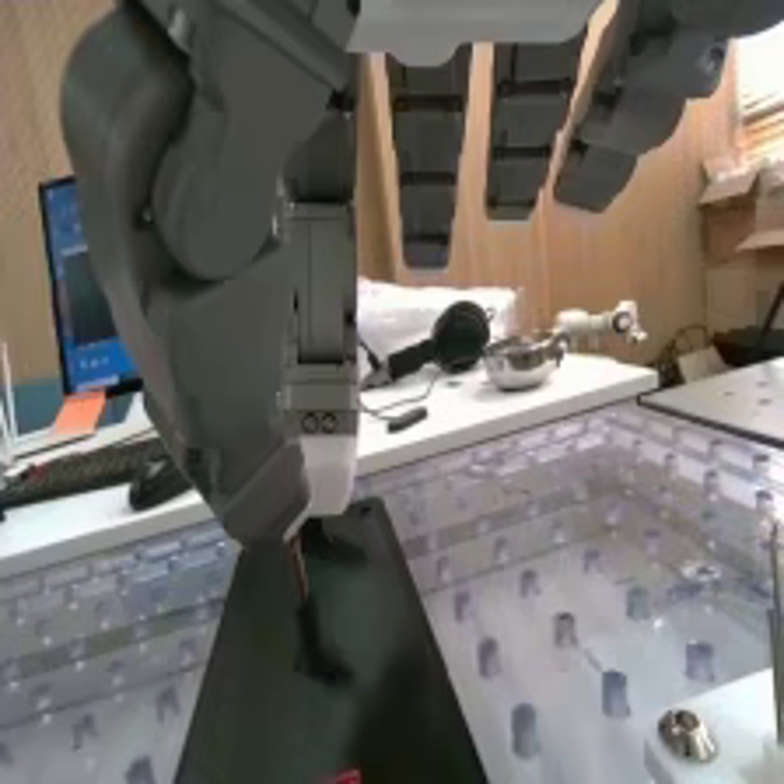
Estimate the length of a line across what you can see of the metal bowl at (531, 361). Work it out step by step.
Actual size: about 10.9 cm
Opposite edges: (488, 367), (561, 357)
Size in pixels = sqrt((561 - 488)^2 + (367 - 357)^2) = 74 px
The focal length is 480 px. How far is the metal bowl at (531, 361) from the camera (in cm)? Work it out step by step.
Distance = focal length * actual size / size in pixels = 480 * 10.9 / 74 = 70.7 cm
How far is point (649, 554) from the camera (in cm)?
16.6
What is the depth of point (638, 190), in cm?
271.6
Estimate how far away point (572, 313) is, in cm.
244.2
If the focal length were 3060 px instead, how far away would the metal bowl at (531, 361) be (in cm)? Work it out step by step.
Distance = focal length * actual size / size in pixels = 3060 * 10.9 / 74 = 450.7 cm
